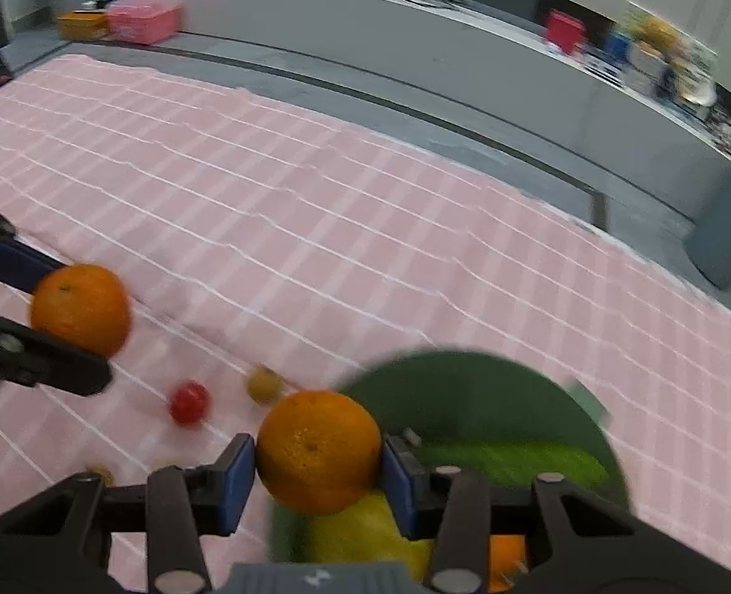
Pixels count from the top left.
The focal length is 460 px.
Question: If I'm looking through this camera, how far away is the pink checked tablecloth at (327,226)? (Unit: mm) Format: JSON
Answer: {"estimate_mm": 426}

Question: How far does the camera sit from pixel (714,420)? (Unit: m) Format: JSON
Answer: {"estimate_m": 0.36}

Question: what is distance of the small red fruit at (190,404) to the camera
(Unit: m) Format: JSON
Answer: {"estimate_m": 0.27}

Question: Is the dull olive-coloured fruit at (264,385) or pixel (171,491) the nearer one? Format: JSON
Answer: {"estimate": "pixel (171,491)"}

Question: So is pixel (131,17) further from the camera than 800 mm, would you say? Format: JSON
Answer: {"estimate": true}

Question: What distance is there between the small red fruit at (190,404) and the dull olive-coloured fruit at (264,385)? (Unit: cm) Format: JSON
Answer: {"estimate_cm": 5}

